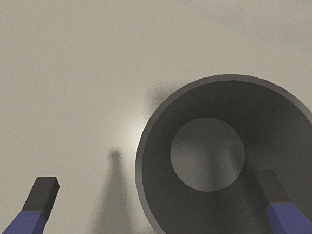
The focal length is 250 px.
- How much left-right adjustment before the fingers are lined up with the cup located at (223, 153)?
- 5.2 cm right
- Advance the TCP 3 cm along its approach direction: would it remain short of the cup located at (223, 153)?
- yes
